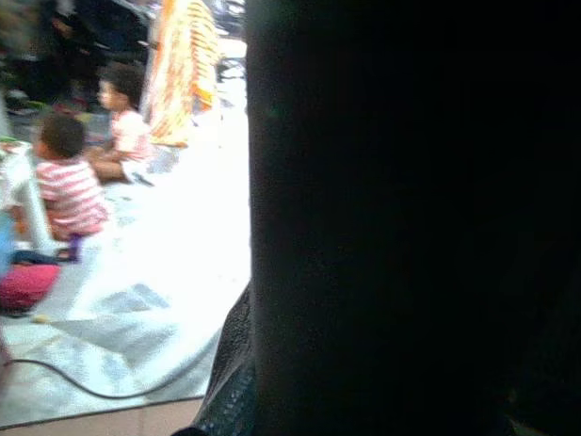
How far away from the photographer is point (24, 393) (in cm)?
91.5

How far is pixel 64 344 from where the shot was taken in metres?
1.033

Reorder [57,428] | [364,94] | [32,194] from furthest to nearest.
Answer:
[32,194], [57,428], [364,94]

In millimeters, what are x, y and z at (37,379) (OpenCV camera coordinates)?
(-619, 395, 945)

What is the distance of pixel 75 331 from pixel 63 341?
4.1cm

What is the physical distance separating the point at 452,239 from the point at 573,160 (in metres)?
0.019

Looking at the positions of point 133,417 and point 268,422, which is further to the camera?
point 133,417

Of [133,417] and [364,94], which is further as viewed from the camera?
[133,417]

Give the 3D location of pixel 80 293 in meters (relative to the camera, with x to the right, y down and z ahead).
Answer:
(-0.656, 0.235, 1.199)

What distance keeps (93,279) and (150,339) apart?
0.341 m

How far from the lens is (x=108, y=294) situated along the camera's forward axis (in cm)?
120.7

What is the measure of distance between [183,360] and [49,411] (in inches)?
12.07

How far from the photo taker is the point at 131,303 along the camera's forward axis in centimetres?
118.2

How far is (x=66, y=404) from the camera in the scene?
0.902m

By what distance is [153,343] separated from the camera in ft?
3.493

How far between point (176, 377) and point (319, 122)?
106.7cm

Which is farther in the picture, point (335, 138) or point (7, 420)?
point (7, 420)

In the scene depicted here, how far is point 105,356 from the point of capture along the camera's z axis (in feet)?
3.333

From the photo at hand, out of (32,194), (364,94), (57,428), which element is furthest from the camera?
(32,194)

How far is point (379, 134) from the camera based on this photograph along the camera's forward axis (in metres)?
0.050

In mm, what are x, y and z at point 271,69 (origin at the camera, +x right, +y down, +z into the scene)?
(-3, -21, 52)

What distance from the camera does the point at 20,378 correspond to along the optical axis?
37.20 inches

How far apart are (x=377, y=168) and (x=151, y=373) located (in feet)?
3.557
